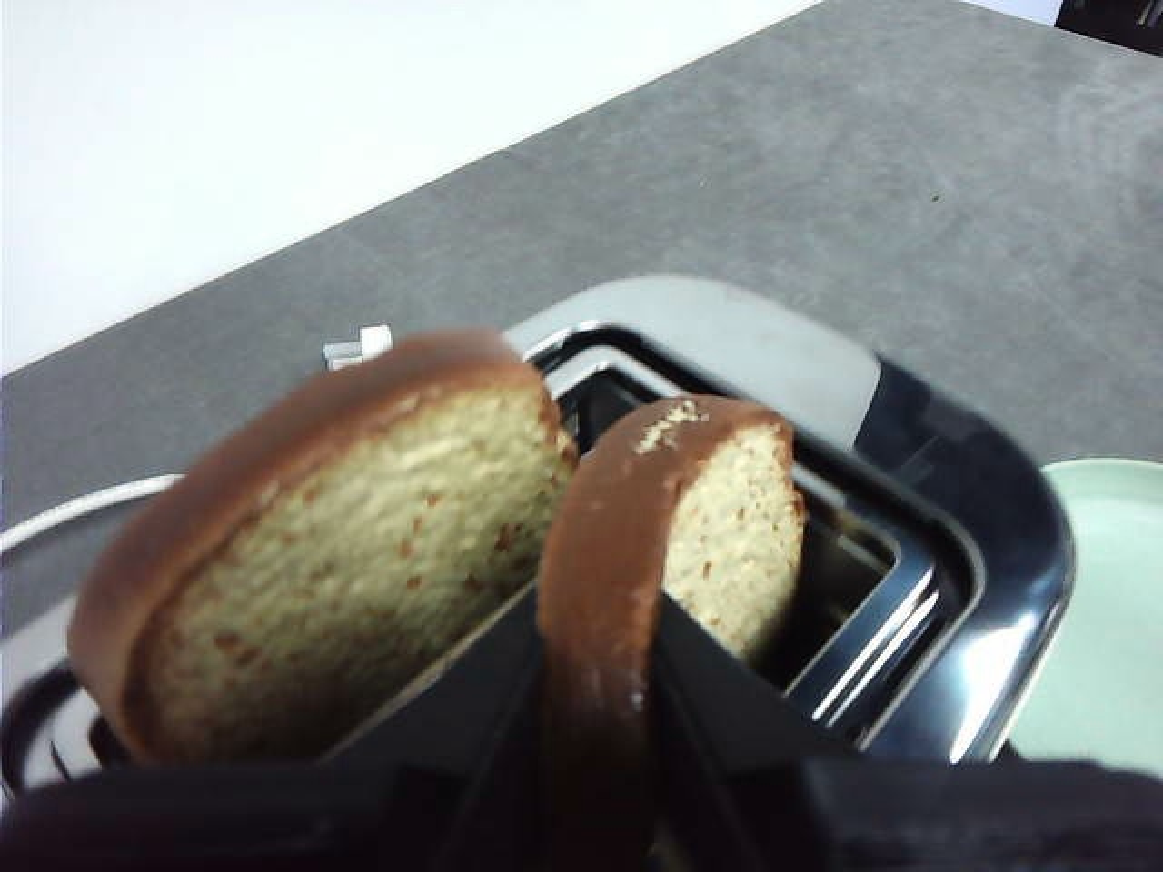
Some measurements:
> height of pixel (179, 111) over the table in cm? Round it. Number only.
11
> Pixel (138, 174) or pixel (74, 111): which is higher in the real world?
pixel (74, 111)
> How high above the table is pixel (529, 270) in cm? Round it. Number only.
0
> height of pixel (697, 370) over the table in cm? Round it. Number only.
18
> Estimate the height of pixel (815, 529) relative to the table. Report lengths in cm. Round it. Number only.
18
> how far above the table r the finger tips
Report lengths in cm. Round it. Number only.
22
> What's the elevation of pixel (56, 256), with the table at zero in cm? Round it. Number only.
6
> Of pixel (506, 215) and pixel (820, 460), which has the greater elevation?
pixel (820, 460)
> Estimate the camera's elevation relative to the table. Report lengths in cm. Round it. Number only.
33
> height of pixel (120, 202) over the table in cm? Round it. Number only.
7
